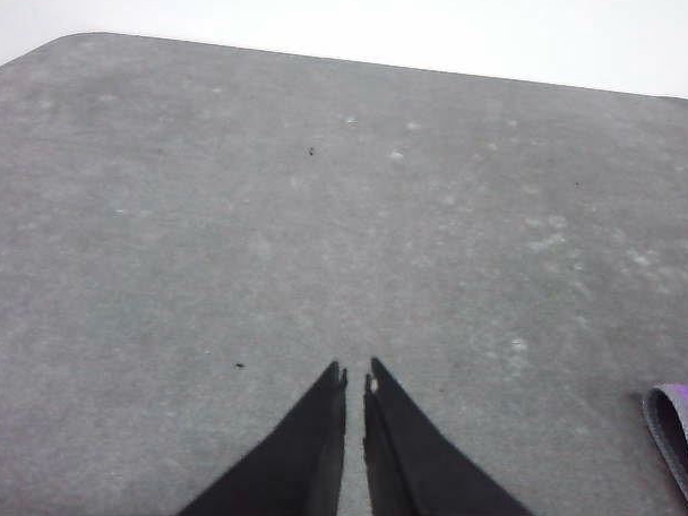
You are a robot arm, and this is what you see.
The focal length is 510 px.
(1) What's the distance from my viewpoint to the surface at (441, 502), in millimeters? Use a full sentence.
Solution: From where the picture was taken, the surface at (441, 502) is about 71 millimetres away.
(2) What's the distance from my viewpoint to the surface at (579, 187), in millimeters? Use a full sentence.
Solution: From where the picture was taken, the surface at (579, 187) is about 455 millimetres away.
(3) What's the distance from my viewpoint to the surface at (387, 217), in millimeters? Use a full sentence.
Solution: From where the picture was taken, the surface at (387, 217) is about 386 millimetres away.
